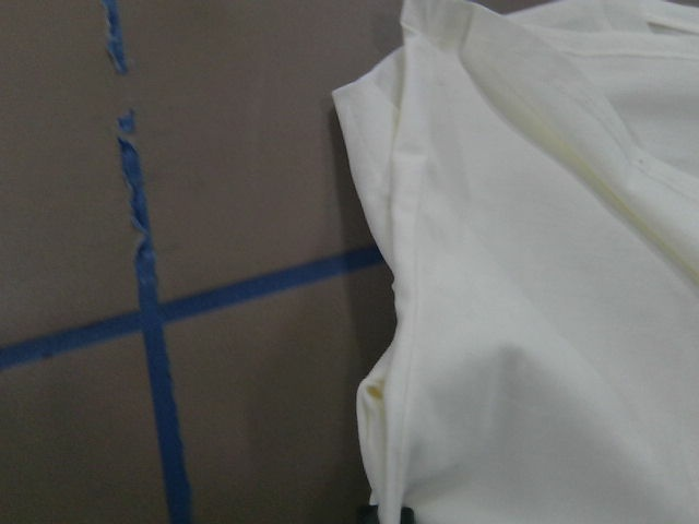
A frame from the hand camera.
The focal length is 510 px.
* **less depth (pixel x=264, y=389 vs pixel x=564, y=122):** pixel x=264, y=389
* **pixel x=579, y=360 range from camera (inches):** 8.2
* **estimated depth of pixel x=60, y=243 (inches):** 9.8
